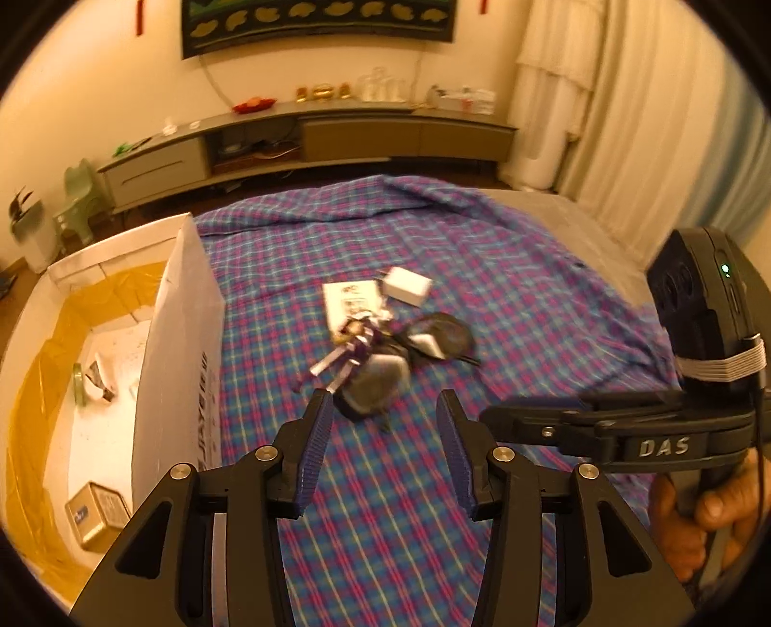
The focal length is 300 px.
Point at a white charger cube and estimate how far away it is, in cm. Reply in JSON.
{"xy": [406, 286], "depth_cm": 30.6}
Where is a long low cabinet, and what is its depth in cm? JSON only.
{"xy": [309, 140], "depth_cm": 115.4}
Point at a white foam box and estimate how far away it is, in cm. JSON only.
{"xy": [186, 366], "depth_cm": 16.9}
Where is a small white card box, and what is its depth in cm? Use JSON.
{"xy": [350, 297], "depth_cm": 28.2}
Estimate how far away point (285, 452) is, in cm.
7.9
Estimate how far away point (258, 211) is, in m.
0.38
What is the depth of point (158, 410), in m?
0.12
